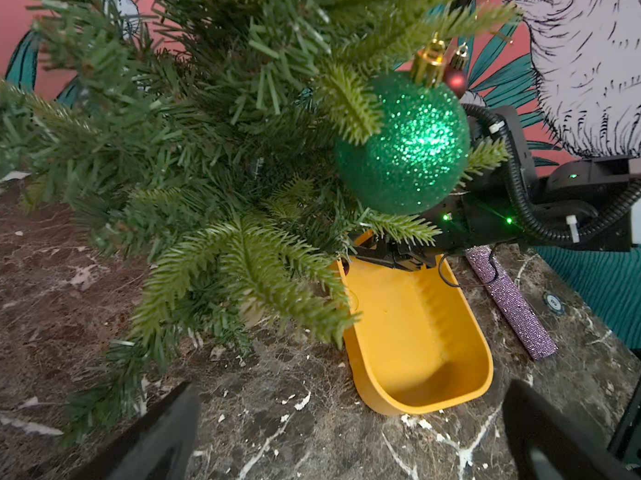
To line the hand up with the green ball @ 401,172, how far left or right, and how far up or down? In inches, please. Just the number. Positive means right and up. [+0.8, +2.0]
Along the approach vector, what's the offset from the TCP to the green ball @ 401,172? In inches, please. Just the number. 1.9
